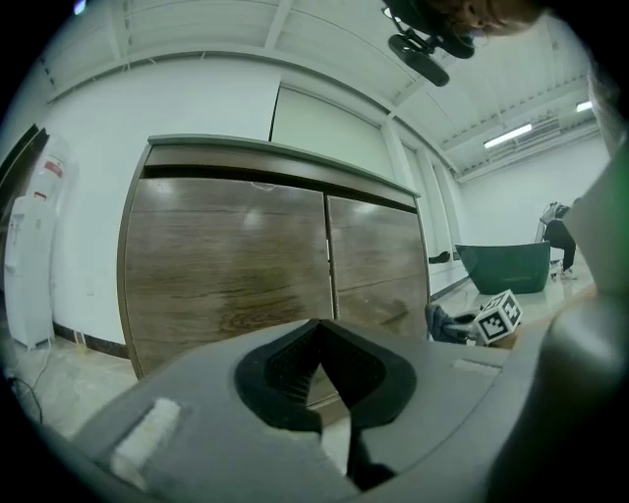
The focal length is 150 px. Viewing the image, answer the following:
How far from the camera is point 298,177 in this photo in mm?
274

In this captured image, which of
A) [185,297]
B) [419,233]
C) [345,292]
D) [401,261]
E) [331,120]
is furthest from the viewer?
[331,120]

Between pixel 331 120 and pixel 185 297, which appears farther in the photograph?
pixel 331 120

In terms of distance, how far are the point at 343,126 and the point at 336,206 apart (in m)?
1.69

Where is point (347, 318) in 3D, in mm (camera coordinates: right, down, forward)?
(67, 144, 282)

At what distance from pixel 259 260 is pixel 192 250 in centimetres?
10.7

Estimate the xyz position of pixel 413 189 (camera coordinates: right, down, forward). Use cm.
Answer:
(118.5, -71.4, 152.0)

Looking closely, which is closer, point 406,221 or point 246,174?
point 246,174

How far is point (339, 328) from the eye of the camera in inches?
3.55

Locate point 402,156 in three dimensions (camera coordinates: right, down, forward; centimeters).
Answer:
(113.5, -118.9, 157.1)

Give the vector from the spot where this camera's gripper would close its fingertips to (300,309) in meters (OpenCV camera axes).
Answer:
(-0.033, 0.054, 0.136)

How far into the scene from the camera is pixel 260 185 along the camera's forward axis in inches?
9.64

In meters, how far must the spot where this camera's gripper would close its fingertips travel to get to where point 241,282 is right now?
0.16

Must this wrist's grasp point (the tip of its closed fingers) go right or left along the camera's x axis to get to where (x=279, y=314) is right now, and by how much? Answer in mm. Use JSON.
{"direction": "left", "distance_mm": 66}

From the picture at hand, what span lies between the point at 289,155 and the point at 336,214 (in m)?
0.16

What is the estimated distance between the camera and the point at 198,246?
19.1 cm

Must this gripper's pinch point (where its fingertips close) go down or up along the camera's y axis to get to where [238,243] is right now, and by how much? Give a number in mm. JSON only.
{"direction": "up", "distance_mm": 62}

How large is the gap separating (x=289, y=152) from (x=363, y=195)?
19.9 centimetres

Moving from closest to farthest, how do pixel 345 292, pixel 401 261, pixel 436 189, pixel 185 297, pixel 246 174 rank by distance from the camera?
pixel 185 297 → pixel 246 174 → pixel 345 292 → pixel 401 261 → pixel 436 189

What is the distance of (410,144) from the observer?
199.0 cm

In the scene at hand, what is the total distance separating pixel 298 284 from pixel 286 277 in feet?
0.08

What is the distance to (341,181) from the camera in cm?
31.8

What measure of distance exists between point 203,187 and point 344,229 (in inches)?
10.81

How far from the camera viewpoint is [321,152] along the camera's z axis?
1.17 metres

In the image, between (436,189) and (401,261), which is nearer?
(401,261)

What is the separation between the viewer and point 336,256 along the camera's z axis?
0.29 metres

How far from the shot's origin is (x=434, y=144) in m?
1.99
